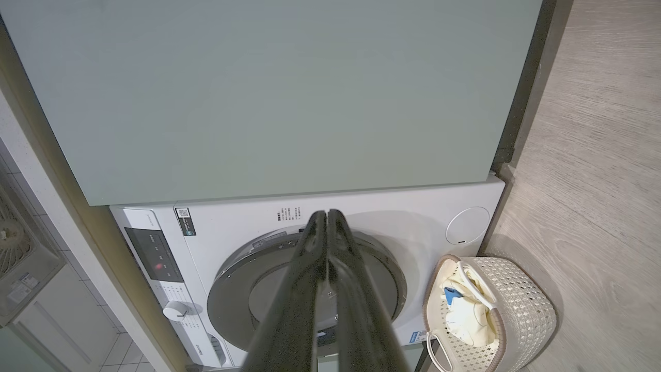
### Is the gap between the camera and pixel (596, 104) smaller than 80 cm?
Yes.

